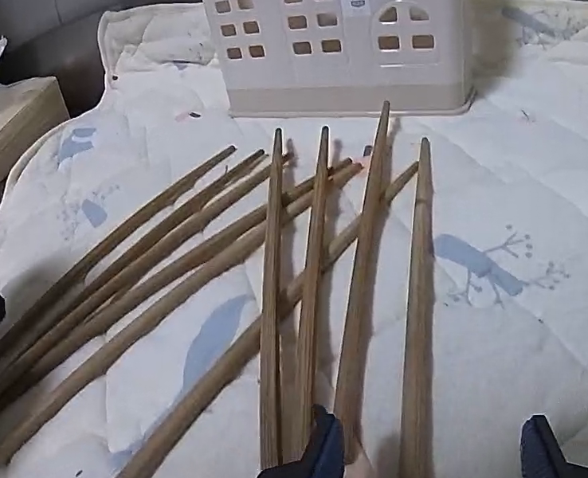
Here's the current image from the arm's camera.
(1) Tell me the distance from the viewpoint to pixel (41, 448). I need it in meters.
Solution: 0.178 metres
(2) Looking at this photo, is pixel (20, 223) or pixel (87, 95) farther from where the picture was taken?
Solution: pixel (87, 95)
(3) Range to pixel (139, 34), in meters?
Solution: 0.479 metres
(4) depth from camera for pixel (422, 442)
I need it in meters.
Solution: 0.137 metres
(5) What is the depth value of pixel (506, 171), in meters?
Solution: 0.247 metres
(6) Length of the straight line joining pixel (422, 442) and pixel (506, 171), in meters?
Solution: 0.167 metres
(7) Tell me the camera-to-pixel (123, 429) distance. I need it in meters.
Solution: 0.175 metres
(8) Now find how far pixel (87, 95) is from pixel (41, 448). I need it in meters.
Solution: 0.518 metres
